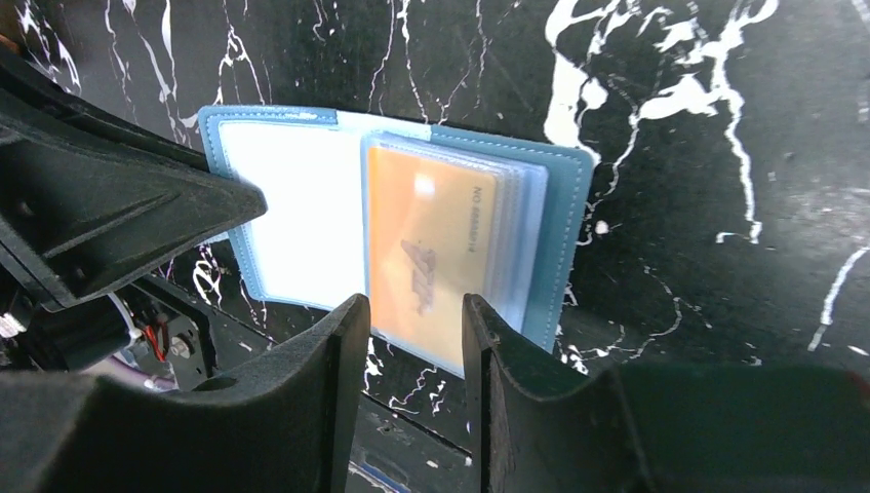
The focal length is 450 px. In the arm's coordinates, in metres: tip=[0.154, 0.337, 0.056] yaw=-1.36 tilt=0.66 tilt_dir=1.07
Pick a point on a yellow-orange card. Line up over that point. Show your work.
Yellow-orange card: at (430, 195)
Going straight down, the gripper lands at: (444, 275)
Error right in the picture ≈ -0.004 m
Error up in the picture ≈ 0.032 m
Picture right, in the arm's axes = (cos(yaw), sin(yaw)) = (cos(-1.36), sin(-1.36)) = (0.209, -0.978)
Picture up, in the arm's axes = (-sin(yaw), cos(yaw)) = (0.978, 0.209)
Move = error right * picture right + error up * picture up = -0.004 * (0.209, -0.978) + 0.032 * (0.978, 0.209) = (0.030, 0.011) m
Target = tip + move = (0.154, 0.337) + (0.030, 0.011) = (0.184, 0.348) m
Distance to move = sqrt(0.030^2 + 0.011^2) = 0.032 m
Already lined up (within 0.02 m)? 0.032 >= 0.02, so no
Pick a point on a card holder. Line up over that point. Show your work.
Card holder: at (366, 179)
Going straight down, the gripper lands at: (444, 275)
Error right in the picture ≈ -0.036 m
Error up in the picture ≈ 0.031 m
Picture right, in the arm's axes = (cos(yaw), sin(yaw)) = (cos(-1.36), sin(-1.36)) = (0.209, -0.978)
Picture up, in the arm's axes = (-sin(yaw), cos(yaw)) = (0.978, 0.209)
Move = error right * picture right + error up * picture up = -0.036 * (0.209, -0.978) + 0.031 * (0.978, 0.209) = (0.023, 0.042) m
Target = tip + move = (0.154, 0.337) + (0.023, 0.042) = (0.177, 0.379) m
Distance to move = sqrt(0.023^2 + 0.042^2) = 0.048 m
Already lined up (within 0.02 m)? 0.048 >= 0.02, so no
